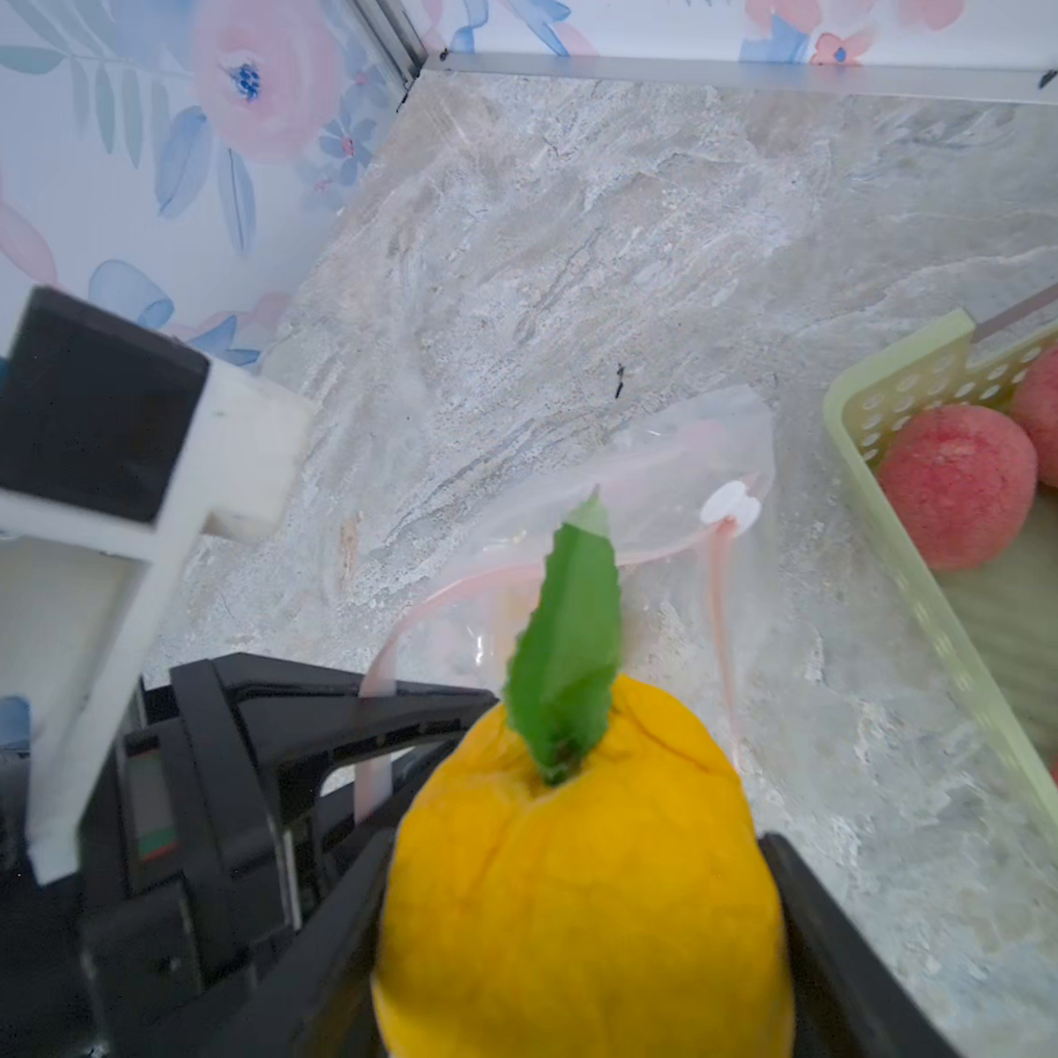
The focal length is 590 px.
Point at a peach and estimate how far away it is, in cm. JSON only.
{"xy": [584, 853], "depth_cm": 7.2}
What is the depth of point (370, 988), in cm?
8.1
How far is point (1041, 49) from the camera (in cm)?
34.8
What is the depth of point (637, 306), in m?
0.396
